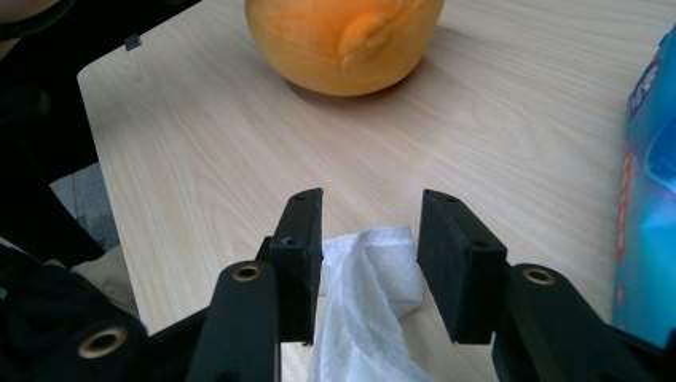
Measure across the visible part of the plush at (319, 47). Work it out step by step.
True size ≈ 11.7 cm
Edge pixels: (259, 47), (426, 47)
Apparent size = 426 - 259 = 167 px
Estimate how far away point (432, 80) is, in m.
0.259
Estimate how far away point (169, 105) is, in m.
0.347
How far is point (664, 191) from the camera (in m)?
0.111
